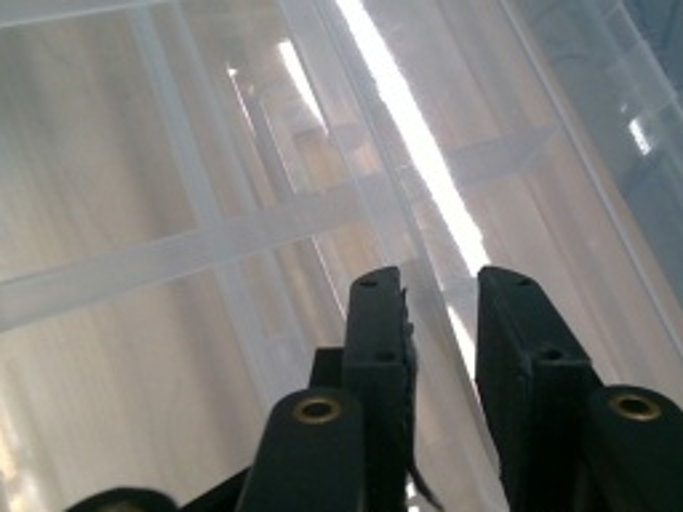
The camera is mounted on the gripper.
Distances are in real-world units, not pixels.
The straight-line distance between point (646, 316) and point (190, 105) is 0.251 m.
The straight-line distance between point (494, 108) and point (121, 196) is 0.195 m.
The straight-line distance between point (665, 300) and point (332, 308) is 0.177 m.
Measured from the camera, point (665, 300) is 0.291 m away.
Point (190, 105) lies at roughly 0.287 m from the camera.
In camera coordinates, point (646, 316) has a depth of 0.285 m.
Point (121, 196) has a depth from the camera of 0.265 m.
